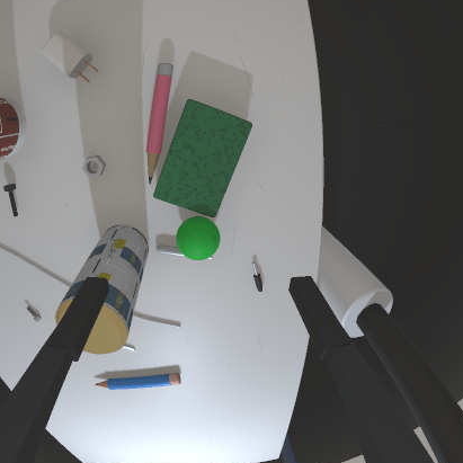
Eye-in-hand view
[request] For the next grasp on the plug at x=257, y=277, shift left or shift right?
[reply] Right
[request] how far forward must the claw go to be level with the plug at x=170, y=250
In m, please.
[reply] 0.162 m
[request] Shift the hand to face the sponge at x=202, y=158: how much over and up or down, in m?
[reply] 0.003 m to the right and 0.030 m up
